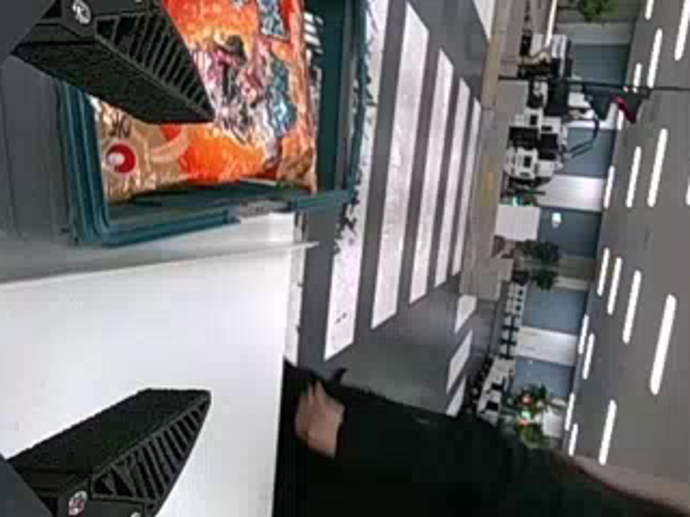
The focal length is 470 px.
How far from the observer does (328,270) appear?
260.5 cm

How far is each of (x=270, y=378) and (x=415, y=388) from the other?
4.445 metres

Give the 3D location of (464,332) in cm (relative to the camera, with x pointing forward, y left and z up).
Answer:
(759.9, -198.5, -123.0)

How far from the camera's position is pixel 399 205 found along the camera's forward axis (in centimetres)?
354.9

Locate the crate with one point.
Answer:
(214,216)

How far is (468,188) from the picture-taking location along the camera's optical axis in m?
6.111

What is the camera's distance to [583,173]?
1196.4 cm

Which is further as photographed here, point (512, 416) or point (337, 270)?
point (512, 416)

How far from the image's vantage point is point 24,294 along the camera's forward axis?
0.364 m

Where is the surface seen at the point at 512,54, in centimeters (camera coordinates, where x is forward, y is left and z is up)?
(649.7, -240.3, 293.8)

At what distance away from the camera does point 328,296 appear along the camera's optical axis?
265.8cm

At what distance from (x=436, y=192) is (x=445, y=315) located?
6.372 ft

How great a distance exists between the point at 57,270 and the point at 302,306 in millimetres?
2058

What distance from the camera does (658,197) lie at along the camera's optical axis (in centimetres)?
701.9

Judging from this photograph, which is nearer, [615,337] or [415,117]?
[415,117]

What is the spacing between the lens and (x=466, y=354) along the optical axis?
828.8cm

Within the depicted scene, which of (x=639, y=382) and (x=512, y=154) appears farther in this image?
(x=512, y=154)

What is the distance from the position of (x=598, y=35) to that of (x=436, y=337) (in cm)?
1101.5
